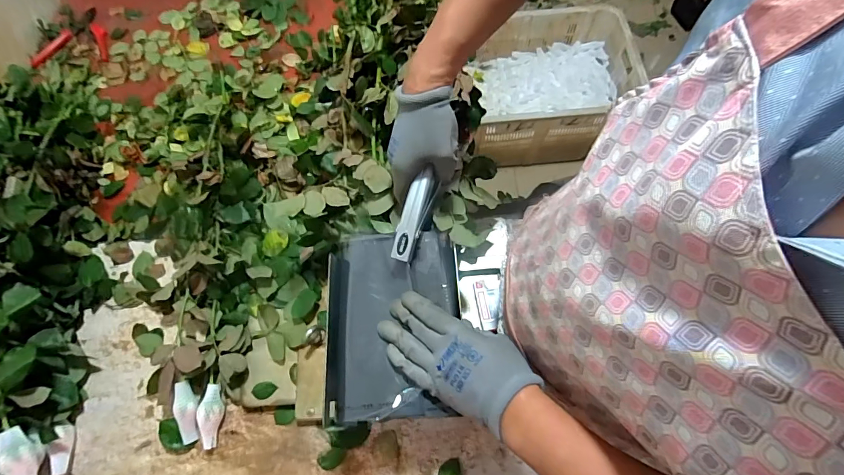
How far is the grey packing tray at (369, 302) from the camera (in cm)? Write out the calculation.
Edge pixels: (379, 234), (372, 420)
Physical size across the line of sight ~ 22.0 cm
Apparent size = sqrt((379 - 372)**2 + (420 - 234)**2) = 186 px
Focal length ~ 390 px
Depth = focal length * physical size / apparent size = 390 * 22.0 / 186 = 46.1 cm
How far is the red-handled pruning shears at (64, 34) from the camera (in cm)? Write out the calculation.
Edge pixels: (30, 58), (108, 58)
Physical size across the line of sight ~ 17.2 cm
Apparent size = 108 - 30 = 78 px
Depth = focal length * physical size / apparent size = 390 * 17.2 / 78 = 86.0 cm
